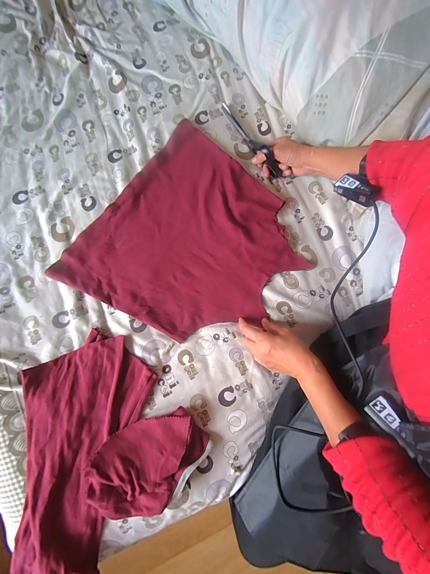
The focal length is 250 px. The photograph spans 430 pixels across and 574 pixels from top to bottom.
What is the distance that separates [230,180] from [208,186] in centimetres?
5.2

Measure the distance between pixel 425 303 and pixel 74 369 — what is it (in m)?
0.56

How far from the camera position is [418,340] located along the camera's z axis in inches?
9.13

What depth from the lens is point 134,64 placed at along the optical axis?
2.075ft

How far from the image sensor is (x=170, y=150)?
0.58 metres

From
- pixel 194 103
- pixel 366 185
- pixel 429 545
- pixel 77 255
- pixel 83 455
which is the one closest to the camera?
pixel 429 545

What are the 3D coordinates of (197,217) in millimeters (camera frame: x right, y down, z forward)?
(-39, -158, 557)

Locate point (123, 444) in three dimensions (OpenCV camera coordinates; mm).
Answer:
(-167, 286, 447)

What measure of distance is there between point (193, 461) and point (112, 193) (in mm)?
584

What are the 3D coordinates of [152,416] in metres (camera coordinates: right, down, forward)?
(-0.119, 0.245, 0.466)

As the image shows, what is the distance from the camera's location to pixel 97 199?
564mm

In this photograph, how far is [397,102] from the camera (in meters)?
0.41

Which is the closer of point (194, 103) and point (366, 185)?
point (366, 185)

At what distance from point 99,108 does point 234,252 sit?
1.646ft

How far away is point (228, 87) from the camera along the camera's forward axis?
24.50 inches

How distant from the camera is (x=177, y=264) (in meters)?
0.54

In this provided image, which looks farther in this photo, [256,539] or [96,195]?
[96,195]

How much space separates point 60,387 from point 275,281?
0.47m

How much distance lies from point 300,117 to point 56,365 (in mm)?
698

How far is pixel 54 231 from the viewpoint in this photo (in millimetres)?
548

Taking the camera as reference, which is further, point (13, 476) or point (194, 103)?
point (194, 103)

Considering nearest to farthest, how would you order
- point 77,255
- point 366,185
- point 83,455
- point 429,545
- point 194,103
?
point 429,545, point 366,185, point 83,455, point 77,255, point 194,103

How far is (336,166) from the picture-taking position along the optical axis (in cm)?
47.5
